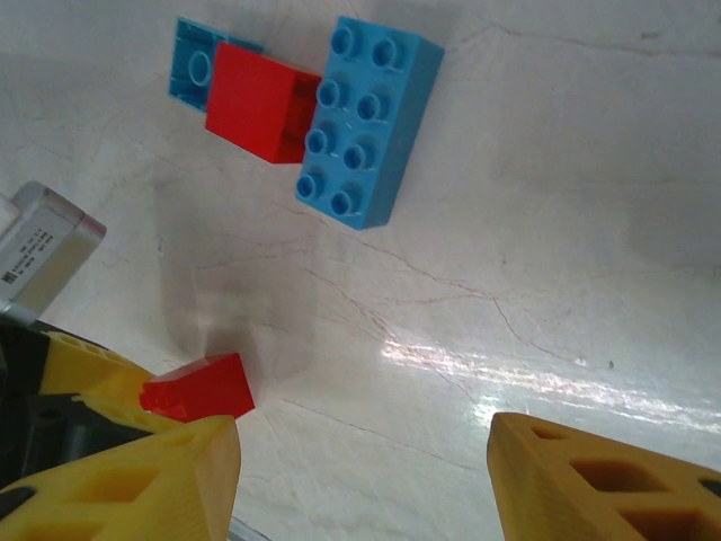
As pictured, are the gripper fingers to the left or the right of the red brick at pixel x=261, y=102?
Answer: right
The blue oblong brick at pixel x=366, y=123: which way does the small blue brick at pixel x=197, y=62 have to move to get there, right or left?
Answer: right
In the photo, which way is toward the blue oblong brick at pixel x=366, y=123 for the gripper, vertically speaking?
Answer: up
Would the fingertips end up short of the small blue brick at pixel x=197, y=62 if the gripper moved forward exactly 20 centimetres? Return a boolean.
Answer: False
